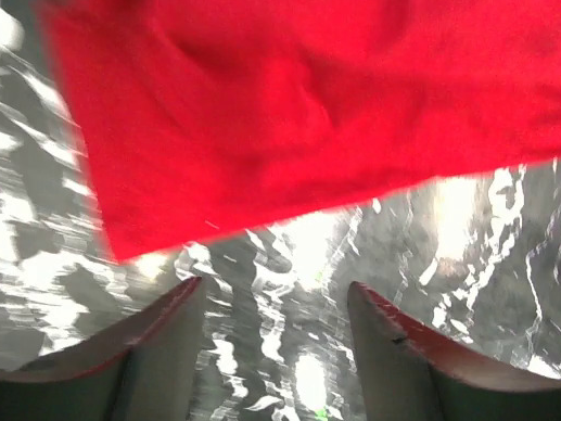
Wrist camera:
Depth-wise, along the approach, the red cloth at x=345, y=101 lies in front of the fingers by 12.8 centimeters.
